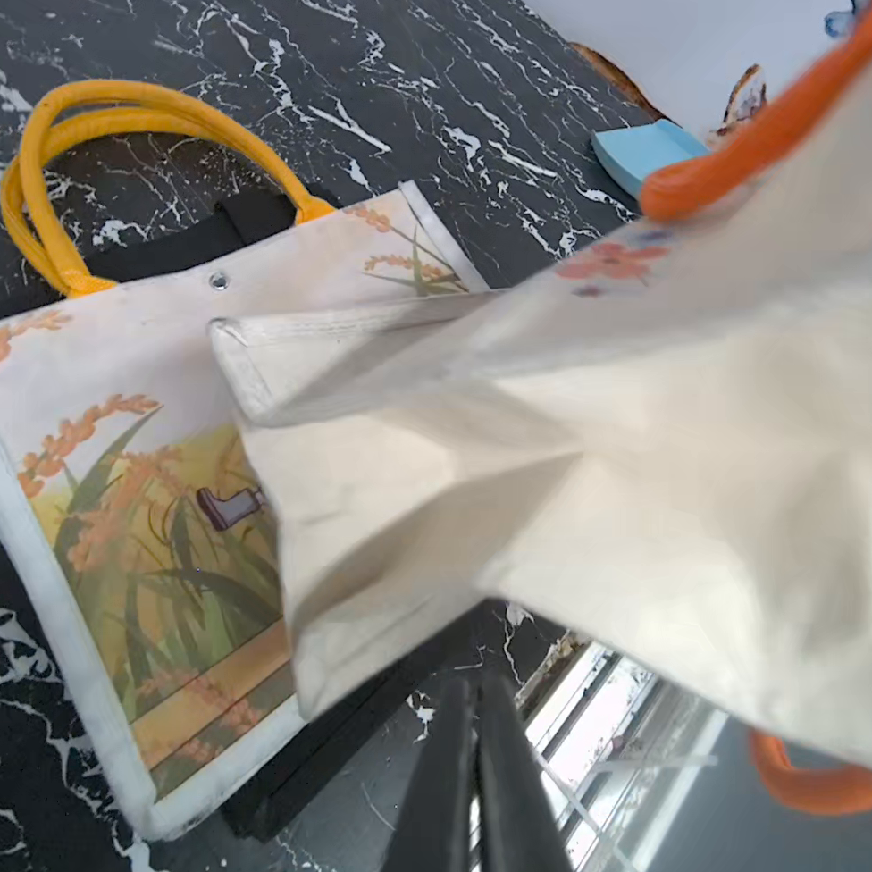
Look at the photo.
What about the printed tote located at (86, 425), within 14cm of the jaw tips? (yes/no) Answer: No.
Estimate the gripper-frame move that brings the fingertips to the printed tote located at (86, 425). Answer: Left: 20.4cm, then down: 7.6cm, then forward: 20.5cm.
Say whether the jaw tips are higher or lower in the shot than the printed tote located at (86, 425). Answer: Lower.
